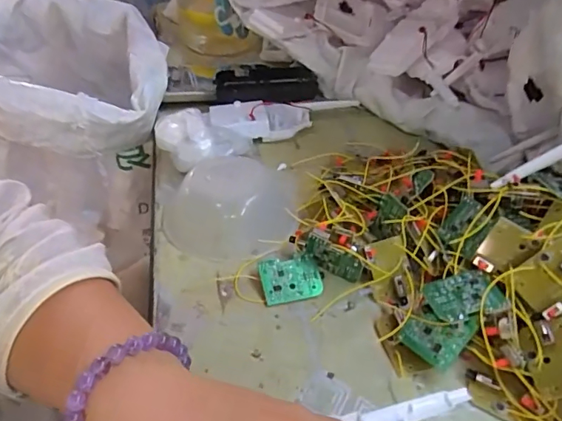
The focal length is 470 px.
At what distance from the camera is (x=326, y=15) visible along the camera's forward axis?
22.16 inches

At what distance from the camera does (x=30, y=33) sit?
655 millimetres

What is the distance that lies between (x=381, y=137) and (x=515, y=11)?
0.18 meters

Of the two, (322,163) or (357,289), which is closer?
(357,289)

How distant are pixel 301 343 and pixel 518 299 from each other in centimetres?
13.7

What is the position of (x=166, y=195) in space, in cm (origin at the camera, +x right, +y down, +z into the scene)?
(-10.5, -1.4, 42.9)

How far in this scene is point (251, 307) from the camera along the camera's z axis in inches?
12.98

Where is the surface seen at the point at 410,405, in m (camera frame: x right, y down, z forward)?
(0.069, 0.104, 0.255)

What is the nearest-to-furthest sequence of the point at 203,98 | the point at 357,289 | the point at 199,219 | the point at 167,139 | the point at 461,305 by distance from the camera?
1. the point at 461,305
2. the point at 357,289
3. the point at 199,219
4. the point at 167,139
5. the point at 203,98

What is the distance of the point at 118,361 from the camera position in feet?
0.69

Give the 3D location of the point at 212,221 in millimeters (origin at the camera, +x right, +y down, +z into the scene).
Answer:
(-55, 9, 376)

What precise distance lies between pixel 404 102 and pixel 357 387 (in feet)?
1.06

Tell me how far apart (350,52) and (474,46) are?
5.28 inches

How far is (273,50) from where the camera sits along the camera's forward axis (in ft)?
2.00

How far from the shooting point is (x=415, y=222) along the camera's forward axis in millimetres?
348

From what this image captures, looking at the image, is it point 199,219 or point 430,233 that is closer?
point 430,233

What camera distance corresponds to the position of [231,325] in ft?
1.05

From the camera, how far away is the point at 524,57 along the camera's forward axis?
1.184 feet

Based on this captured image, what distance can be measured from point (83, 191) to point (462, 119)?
0.41 meters

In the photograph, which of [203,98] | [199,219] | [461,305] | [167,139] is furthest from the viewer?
[203,98]

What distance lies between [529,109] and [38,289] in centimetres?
38.3

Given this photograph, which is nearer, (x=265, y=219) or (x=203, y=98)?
(x=265, y=219)

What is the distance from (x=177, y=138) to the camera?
0.42m
